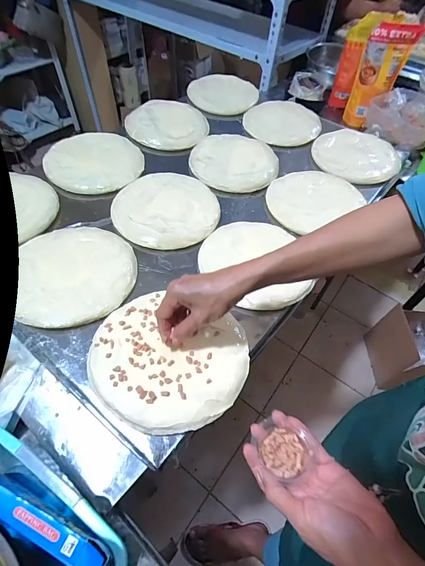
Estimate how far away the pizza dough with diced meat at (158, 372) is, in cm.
41.7
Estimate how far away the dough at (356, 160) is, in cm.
74.0
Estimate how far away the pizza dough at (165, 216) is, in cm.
61.3
